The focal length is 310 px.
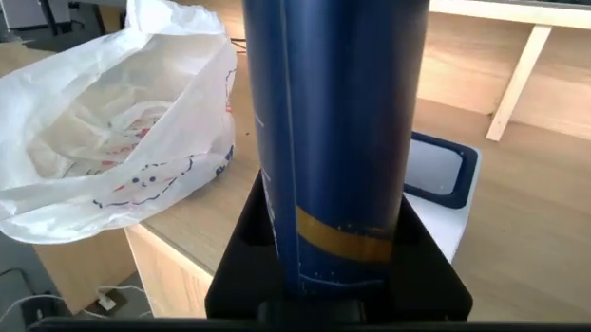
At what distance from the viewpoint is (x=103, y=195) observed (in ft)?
0.784

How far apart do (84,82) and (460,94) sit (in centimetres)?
56.8

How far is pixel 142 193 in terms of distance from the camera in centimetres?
26.6

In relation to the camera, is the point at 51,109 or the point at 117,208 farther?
the point at 51,109

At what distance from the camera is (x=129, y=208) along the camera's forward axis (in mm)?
264

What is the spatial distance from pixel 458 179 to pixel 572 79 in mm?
351

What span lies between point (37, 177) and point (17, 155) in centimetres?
2.9

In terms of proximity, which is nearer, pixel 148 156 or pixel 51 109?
pixel 148 156

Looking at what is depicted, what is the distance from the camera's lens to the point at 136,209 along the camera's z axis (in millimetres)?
269

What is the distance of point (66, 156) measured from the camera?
13.71 inches

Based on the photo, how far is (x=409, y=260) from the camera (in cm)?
7.5

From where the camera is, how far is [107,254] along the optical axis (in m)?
1.183

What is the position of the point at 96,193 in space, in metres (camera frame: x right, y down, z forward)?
(-0.148, 0.021, 0.230)

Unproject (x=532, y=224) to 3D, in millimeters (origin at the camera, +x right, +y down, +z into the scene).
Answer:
(227, 56, 293)

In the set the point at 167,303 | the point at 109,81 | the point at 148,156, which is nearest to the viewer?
the point at 148,156

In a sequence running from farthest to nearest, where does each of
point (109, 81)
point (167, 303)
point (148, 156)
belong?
point (109, 81) > point (167, 303) > point (148, 156)

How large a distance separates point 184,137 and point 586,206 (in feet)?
1.345

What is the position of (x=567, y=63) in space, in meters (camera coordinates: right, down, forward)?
(0.377, -0.143, 0.423)

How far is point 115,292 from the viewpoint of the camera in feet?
3.978

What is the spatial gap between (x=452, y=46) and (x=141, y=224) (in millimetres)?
512

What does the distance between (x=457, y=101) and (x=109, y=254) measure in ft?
4.169

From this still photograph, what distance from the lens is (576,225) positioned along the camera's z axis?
0.294 metres

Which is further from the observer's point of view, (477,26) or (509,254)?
(477,26)
